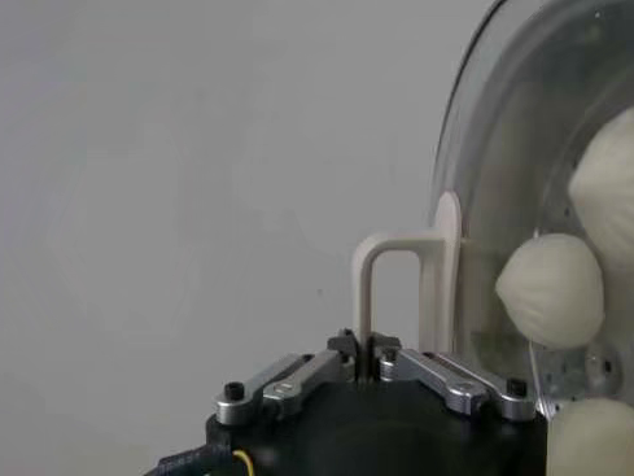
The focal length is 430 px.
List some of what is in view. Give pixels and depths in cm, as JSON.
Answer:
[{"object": "cover", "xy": [568, 154], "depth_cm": 27.8}, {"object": "baozi", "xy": [554, 289], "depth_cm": 25.4}]

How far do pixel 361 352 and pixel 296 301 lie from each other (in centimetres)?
30.6

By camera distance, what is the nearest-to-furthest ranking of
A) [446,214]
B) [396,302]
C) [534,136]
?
[446,214], [534,136], [396,302]

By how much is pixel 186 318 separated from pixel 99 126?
0.242 m

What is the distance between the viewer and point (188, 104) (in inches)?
19.09

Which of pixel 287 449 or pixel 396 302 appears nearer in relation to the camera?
pixel 287 449

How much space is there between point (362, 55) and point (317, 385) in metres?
0.406

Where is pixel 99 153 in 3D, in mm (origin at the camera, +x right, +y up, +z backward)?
(-247, 96, -496)

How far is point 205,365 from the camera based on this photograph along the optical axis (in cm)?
53.8

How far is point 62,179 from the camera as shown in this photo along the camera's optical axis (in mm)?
502

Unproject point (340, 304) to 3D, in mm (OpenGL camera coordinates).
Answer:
(29, -81, -523)

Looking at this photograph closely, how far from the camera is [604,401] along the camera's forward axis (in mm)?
207

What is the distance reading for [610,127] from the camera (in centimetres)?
21.4

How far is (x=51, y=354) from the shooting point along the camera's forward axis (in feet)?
1.767

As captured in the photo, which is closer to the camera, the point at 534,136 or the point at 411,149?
the point at 534,136

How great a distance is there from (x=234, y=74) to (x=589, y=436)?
1.493ft

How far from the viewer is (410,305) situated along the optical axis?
0.521m

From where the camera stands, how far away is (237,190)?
50.1 cm
